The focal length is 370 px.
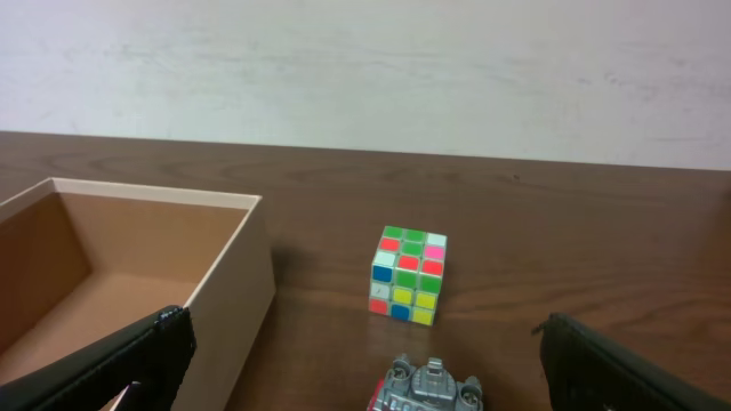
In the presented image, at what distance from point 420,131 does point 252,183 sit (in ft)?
0.909

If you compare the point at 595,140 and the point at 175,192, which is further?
the point at 595,140

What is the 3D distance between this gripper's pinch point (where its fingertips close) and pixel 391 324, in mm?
225

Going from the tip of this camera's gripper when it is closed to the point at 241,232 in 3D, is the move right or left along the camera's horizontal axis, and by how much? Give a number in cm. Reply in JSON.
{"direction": "left", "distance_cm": 8.0}

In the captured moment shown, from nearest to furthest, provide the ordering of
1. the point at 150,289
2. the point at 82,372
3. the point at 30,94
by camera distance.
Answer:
1. the point at 82,372
2. the point at 150,289
3. the point at 30,94

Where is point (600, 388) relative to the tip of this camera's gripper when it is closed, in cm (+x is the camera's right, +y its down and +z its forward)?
(4.7, 0.1, -2.3)

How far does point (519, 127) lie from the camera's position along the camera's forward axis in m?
0.587

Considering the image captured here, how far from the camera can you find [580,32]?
1.683 ft

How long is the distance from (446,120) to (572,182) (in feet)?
0.686

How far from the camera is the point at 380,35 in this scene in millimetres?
535

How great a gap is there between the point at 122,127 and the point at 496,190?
0.630 m

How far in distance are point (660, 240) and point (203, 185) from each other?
0.571 metres

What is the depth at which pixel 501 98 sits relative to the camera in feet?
1.861

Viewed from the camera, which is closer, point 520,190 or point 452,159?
point 520,190

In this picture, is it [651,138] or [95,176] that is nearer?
[95,176]

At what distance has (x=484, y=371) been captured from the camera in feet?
0.891

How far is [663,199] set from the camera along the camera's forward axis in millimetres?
505

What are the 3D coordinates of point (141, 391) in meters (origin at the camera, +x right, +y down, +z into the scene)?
(-0.047, 0.040, 0.078)

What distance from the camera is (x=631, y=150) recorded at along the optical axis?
1.936 ft

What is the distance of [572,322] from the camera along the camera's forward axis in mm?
83

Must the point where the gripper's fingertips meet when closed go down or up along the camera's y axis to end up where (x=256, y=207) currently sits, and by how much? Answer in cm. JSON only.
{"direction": "up", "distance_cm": 3.2}

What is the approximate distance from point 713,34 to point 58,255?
0.810 metres

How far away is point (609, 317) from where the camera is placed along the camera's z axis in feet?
1.047

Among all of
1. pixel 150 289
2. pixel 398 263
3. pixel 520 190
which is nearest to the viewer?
pixel 398 263

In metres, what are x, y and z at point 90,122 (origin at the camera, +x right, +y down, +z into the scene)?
(-0.477, -0.143, 0.645)

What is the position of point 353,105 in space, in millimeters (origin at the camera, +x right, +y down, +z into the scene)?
(-14, -157, 590)

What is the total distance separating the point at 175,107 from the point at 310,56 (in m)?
0.250
